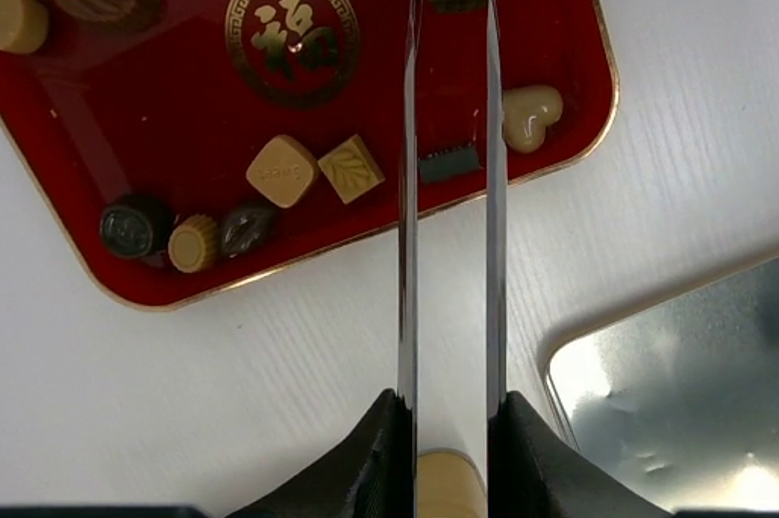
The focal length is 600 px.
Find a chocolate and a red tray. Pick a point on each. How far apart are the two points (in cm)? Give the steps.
Chocolate: pixel (135, 223), depth ≈ 25.4 cm
Red tray: pixel (152, 111), depth ≈ 25.4 cm
Gap in the image plane ≈ 4.9 cm
Depth gap = 25.4 − 25.4 = 0.0 cm
Total distance = √(gap in the image plane² + depth gap²) = √(4.9² + 0.0²) = 4.9 cm
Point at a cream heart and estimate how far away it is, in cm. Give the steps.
Location: (532, 106)
Opposite edges: (533, 85), (533, 150)
Apparent span = 150 − 85 = 65 px
Physical span ≈ 2.6 cm
Distance from the camera = focal length × physical span / apparent span = 600 × 2.6 / 65 = 24.0 cm
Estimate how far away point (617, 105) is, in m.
0.26
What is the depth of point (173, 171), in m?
0.26
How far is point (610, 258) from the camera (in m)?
0.28
